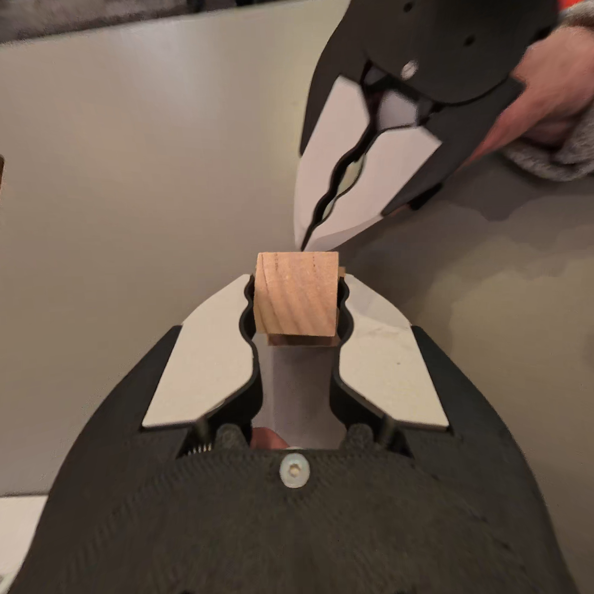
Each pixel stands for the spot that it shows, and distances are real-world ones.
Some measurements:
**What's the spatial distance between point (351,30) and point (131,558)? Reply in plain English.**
The estimated distance from point (131,558) to point (351,30) is 19.4 cm.

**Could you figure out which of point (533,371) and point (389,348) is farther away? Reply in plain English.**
Of the pair point (533,371) and point (389,348), the one farther out is point (533,371).

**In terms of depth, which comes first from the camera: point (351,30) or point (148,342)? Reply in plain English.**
In the depth comparison of point (351,30) and point (148,342), the closer one is point (351,30).

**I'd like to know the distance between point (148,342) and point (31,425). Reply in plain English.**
Point (31,425) lies at a distance from point (148,342) of about 11.0 cm.

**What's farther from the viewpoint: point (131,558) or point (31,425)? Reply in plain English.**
In terms of distance to the camera, between point (131,558) and point (31,425) the larger belongs to point (31,425).

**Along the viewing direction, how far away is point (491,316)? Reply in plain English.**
From the lens, point (491,316) is about 19.8 cm away.

